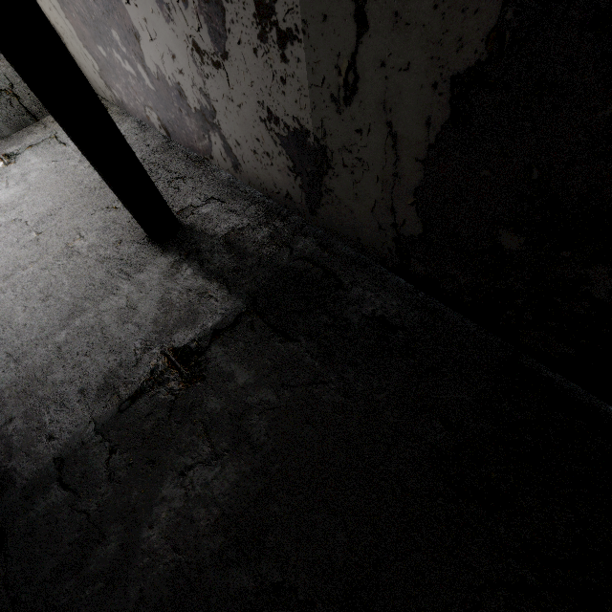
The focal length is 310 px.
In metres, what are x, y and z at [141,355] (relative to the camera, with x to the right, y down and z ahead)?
(-2.34, 0.70, 4.34)

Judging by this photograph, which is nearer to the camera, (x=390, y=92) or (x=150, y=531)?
(x=390, y=92)

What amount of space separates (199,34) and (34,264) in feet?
15.6

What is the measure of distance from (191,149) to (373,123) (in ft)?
16.9

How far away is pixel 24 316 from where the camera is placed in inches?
195

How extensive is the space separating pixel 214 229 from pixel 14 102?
7.50 metres

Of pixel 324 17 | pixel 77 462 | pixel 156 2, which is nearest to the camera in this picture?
pixel 324 17

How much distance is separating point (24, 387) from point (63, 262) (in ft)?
7.52

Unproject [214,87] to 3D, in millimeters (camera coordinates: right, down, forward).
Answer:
(-1342, -3210, 4496)

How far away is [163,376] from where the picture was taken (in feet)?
13.6

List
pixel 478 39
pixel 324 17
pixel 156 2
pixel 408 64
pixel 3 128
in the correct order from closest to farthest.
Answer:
pixel 478 39
pixel 408 64
pixel 324 17
pixel 156 2
pixel 3 128

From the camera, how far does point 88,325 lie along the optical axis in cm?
471

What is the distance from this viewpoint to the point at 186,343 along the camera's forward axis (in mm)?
4340

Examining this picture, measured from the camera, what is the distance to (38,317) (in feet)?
16.1

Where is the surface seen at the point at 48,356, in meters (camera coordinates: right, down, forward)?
(-3.80, 0.74, 4.52)

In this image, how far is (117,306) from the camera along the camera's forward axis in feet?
15.8

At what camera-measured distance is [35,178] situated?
698 centimetres

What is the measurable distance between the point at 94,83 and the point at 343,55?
9.26 m

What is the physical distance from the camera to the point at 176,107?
584cm

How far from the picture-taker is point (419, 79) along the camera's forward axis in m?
2.43

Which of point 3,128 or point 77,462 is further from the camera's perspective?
point 3,128

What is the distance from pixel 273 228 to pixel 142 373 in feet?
9.92

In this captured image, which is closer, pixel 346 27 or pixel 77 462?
pixel 346 27
